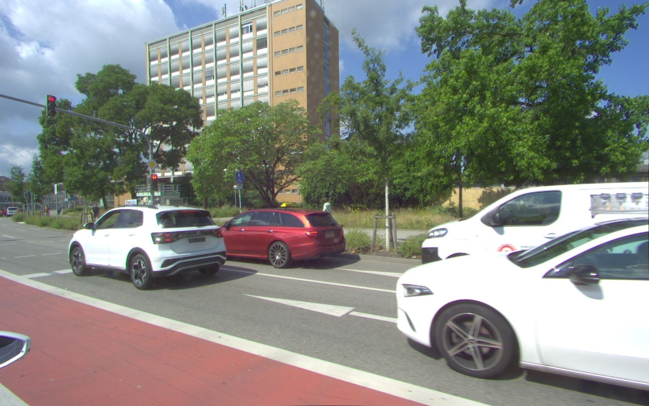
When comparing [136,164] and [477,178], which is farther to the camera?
[136,164]

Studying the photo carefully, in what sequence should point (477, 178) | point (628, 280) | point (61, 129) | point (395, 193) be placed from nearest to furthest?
point (628, 280)
point (477, 178)
point (395, 193)
point (61, 129)

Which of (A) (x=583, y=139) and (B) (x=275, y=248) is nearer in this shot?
(B) (x=275, y=248)

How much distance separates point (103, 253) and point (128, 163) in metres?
42.7

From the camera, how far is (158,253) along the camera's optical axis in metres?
6.11

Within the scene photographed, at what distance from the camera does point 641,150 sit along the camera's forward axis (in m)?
13.9

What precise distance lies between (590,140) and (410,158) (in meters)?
13.8

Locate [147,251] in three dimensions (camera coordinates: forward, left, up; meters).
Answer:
(6.12, 3.26, -0.74)

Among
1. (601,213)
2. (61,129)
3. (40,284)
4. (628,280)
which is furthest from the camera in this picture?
(61,129)

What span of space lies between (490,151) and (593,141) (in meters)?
5.30

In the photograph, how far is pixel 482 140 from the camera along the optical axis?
12310mm

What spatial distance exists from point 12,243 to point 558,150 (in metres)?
25.5

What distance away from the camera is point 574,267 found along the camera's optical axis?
269cm

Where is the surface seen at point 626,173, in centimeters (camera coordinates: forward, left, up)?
(1524, -1385, 158)

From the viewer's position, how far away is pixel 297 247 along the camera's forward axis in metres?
8.13

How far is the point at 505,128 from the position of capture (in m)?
12.5

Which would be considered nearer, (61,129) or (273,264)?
(273,264)

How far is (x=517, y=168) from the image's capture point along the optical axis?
14687 millimetres

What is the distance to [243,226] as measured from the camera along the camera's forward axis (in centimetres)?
933

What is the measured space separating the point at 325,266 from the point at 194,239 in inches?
134

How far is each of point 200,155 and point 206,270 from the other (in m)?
14.1

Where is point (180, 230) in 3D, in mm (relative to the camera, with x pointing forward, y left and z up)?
(6403, 2789, -390)

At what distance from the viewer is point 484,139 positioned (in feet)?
40.3
